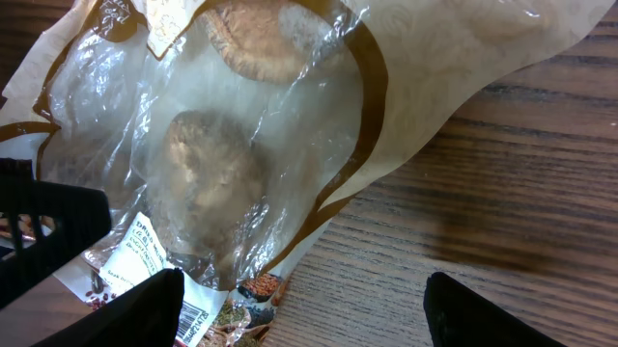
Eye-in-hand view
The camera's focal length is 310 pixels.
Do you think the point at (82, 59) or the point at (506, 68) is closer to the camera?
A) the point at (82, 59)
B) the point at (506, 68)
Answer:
B
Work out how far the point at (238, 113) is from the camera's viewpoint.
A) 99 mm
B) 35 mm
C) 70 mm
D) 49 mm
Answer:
A
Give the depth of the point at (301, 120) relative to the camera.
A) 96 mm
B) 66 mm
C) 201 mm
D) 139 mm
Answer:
A
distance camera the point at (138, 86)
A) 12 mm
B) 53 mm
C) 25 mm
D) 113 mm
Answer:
D
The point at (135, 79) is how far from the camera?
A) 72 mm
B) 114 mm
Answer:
B
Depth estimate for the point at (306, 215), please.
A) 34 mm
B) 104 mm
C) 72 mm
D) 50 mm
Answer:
B
